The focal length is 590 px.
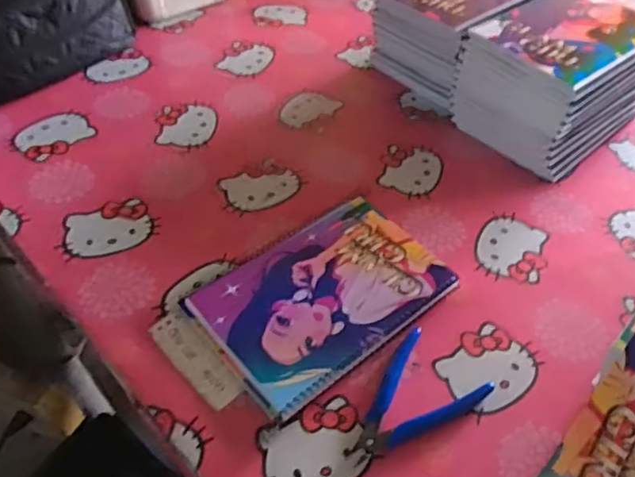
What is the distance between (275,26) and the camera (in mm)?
909

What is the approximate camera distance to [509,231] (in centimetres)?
58.6

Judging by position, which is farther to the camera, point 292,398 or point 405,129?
point 405,129

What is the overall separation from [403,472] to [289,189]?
1.088ft

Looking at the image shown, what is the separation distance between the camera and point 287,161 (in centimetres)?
69.0

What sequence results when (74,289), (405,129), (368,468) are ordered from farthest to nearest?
(405,129), (74,289), (368,468)

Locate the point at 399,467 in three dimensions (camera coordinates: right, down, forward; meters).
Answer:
(0.062, 0.171, 0.433)

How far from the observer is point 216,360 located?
1.716 ft

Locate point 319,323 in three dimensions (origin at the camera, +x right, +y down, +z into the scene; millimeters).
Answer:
(5, 74, 520)

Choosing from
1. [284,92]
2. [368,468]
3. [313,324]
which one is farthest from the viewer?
[284,92]

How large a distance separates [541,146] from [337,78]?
0.317m

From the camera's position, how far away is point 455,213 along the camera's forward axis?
0.610 meters

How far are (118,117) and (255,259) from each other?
30.5cm

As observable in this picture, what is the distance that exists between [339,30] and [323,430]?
0.623 m

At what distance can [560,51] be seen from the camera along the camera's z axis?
58.8 cm

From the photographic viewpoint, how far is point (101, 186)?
26.49 inches

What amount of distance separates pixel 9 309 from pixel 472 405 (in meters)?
0.737

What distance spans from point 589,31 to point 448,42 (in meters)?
0.161

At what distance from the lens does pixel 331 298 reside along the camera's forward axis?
0.537 m

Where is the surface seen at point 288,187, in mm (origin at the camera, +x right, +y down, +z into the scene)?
(-27, -55, 656)

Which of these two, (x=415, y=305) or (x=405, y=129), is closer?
(x=415, y=305)

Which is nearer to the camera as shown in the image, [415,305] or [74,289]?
[415,305]

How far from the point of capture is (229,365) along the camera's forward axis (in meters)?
0.516
